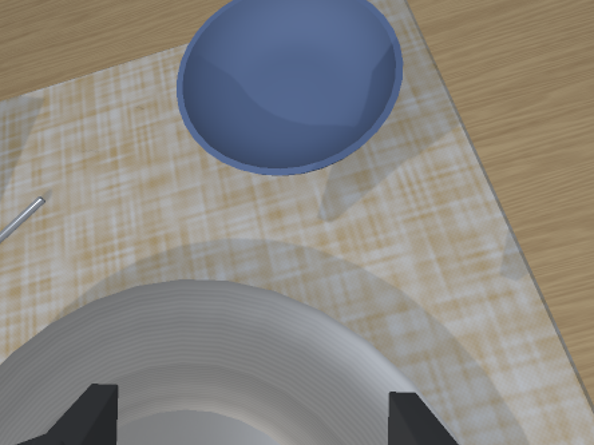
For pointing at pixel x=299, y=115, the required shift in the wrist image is up.
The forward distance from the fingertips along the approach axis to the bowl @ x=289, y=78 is eleven centimetres.
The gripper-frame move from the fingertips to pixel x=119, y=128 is seven centimetres to the left, nine centimetres up and twelve centimetres forward.
